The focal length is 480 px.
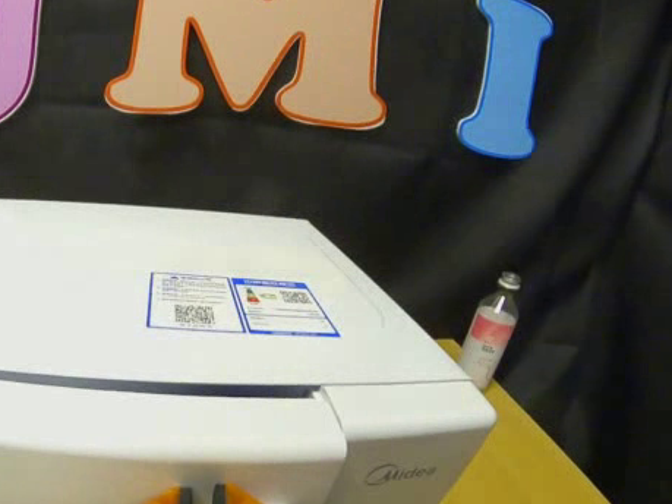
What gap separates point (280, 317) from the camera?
20.3 cm

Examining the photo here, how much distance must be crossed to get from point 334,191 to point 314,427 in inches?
19.54

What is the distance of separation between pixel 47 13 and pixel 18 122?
0.170 metres

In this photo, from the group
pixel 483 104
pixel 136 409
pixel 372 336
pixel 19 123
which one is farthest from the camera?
pixel 483 104

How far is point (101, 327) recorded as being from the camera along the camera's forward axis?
15.7 cm

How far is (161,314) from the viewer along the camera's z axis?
0.179 meters

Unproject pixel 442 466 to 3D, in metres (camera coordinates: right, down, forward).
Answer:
(0.049, 0.095, 0.168)

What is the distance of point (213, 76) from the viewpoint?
517 millimetres

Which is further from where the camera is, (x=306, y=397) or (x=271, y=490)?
(x=306, y=397)

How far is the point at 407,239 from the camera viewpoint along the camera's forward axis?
0.664m

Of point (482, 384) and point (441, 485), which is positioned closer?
point (441, 485)

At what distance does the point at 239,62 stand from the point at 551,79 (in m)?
0.473

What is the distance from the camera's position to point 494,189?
0.667m

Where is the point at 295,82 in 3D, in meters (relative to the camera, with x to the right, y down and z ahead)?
(-0.039, -0.237, 0.544)

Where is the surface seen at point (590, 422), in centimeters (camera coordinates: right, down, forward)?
(53.8, 35.2, 78.0)

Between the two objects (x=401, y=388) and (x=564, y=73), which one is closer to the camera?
(x=401, y=388)

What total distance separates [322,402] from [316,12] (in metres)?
0.540

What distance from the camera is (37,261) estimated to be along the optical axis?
0.198 m

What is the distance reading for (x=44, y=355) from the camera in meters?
0.131

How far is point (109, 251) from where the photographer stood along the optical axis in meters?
0.230

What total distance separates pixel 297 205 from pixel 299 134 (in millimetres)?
106

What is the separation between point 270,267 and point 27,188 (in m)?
0.447

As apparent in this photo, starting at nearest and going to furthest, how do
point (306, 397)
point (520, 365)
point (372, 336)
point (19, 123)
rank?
point (306, 397) < point (372, 336) < point (19, 123) < point (520, 365)
